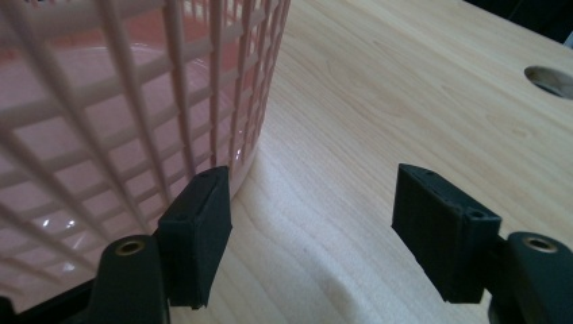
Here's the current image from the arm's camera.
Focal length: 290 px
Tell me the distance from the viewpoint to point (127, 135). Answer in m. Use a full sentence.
In this image, the depth of point (127, 135) is roughly 0.075 m.
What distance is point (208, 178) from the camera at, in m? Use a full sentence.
Point (208, 178) sits 0.083 m from the camera.
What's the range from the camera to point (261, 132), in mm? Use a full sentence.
Along the camera's viewing axis, point (261, 132) is 180 mm out.
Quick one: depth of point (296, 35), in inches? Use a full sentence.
Looking through the camera, point (296, 35) is about 10.2 in away.
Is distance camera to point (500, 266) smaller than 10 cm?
yes
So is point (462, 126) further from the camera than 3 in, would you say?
yes
